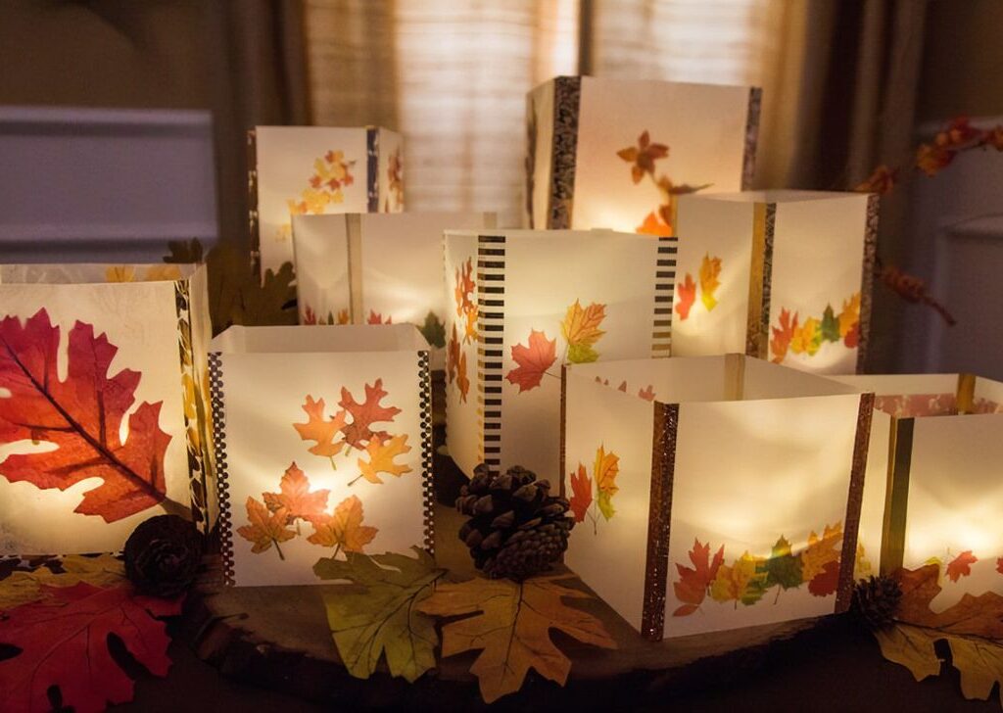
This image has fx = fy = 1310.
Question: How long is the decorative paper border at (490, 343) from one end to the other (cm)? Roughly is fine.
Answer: It's 14 centimetres long.

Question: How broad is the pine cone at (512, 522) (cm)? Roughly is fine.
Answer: Roughly 6 centimetres.

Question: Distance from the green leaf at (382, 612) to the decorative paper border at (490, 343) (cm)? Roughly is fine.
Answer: 19 centimetres

